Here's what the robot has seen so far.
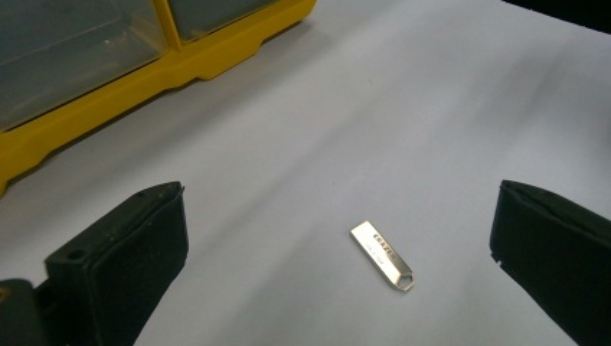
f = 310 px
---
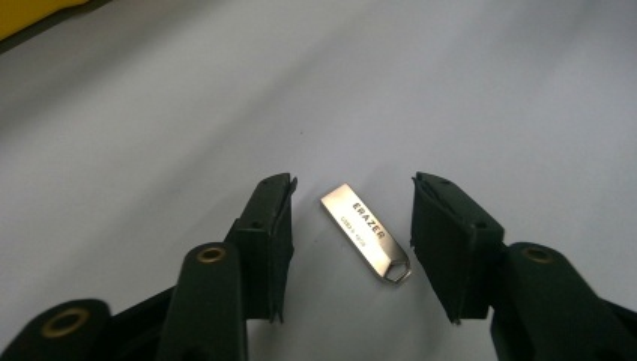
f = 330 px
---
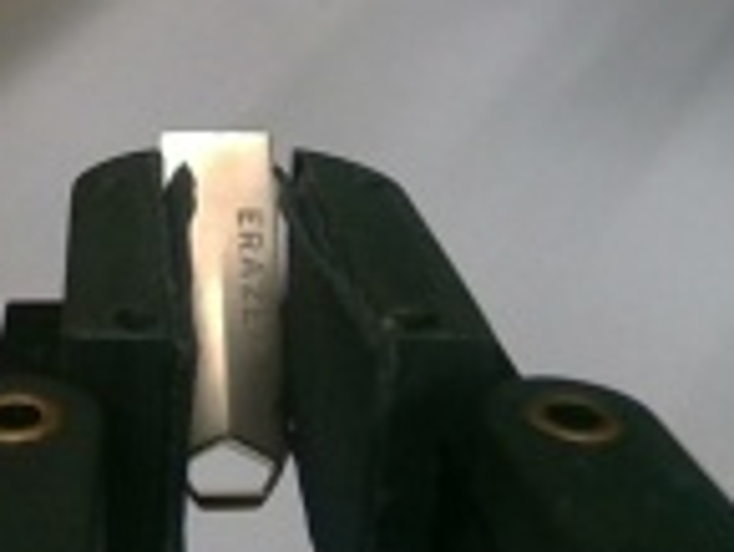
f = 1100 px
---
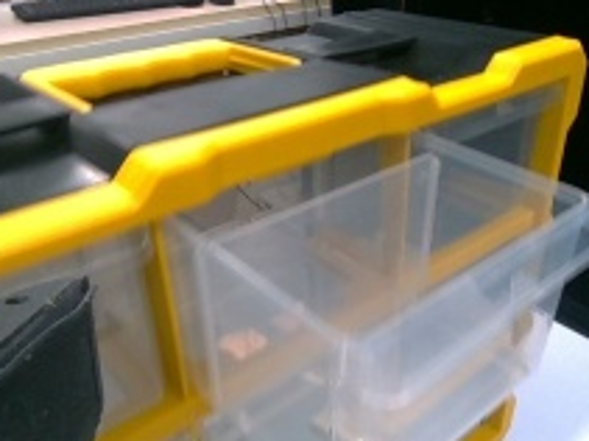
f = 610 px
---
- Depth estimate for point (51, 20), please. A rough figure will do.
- That's 148 cm.
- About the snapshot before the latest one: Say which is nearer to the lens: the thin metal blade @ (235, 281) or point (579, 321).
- It looks like the thin metal blade @ (235, 281) is nearer.
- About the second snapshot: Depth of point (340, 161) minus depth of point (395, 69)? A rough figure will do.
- About -2 cm.
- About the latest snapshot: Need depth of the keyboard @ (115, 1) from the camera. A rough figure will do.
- 157 cm or so.
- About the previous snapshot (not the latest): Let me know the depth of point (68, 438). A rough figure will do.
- 7 cm or so.
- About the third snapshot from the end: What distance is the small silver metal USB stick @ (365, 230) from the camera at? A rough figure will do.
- About 11 cm.
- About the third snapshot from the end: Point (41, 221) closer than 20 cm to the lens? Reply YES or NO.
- YES
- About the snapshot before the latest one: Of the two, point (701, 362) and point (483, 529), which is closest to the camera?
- Point (483, 529) is closer.
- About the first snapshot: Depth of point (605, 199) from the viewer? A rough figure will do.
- Looks like 18 cm.
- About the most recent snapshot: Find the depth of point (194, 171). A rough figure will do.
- It's 19 cm away.
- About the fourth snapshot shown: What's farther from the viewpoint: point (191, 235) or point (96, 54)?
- point (96, 54)
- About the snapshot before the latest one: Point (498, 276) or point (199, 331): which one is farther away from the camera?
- I think point (498, 276).
